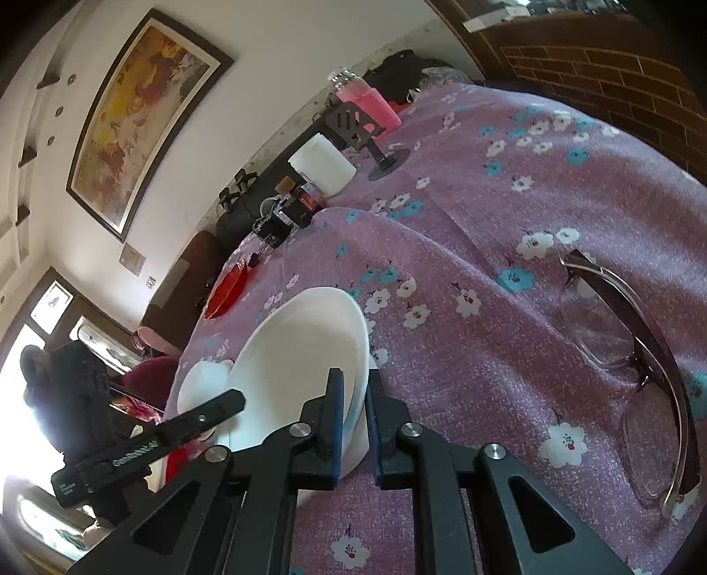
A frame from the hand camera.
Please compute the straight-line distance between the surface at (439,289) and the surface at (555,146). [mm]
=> 183mm
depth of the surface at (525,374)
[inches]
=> 4in
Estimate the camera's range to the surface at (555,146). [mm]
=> 159mm
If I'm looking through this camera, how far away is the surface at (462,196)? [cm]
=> 23cm
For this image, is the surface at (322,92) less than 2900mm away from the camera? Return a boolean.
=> True
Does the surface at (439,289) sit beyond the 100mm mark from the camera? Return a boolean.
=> True
